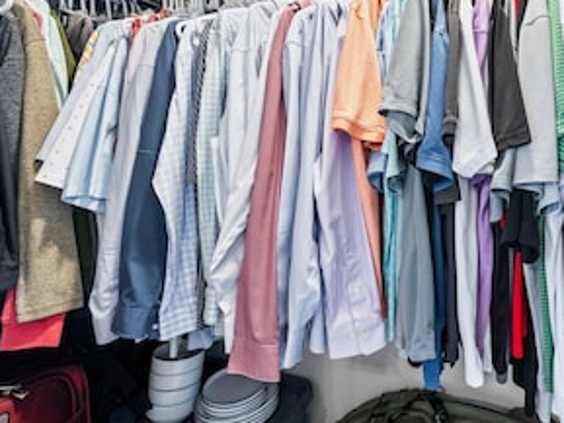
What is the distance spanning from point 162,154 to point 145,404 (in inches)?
34.5

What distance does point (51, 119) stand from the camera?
3.59 ft

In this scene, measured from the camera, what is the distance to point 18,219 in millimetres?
1065

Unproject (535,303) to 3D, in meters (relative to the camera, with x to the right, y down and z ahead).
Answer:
(0.47, 0.17, 0.70)

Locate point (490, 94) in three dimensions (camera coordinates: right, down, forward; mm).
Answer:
(367, -204, 643)

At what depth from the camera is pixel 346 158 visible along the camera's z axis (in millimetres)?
811

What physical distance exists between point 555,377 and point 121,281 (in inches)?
34.1

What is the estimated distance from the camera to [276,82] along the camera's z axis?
2.78 feet

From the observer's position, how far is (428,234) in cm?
75

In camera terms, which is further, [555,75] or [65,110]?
[65,110]

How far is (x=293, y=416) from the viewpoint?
1365 millimetres

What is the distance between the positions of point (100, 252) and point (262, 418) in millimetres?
672

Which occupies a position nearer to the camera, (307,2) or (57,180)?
(307,2)

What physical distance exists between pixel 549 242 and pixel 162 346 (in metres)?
1.18

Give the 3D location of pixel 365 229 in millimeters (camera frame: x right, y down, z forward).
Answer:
(174, 32, 809)

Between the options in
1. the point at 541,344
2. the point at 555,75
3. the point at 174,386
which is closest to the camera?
the point at 555,75

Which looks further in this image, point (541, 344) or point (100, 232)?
point (100, 232)

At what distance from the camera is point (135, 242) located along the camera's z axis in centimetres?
99

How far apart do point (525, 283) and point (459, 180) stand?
234 millimetres

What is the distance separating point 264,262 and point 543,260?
52 centimetres

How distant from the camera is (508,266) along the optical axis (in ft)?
2.36

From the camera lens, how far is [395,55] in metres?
0.69

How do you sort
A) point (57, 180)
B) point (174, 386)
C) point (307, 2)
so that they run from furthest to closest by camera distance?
point (174, 386) > point (57, 180) > point (307, 2)
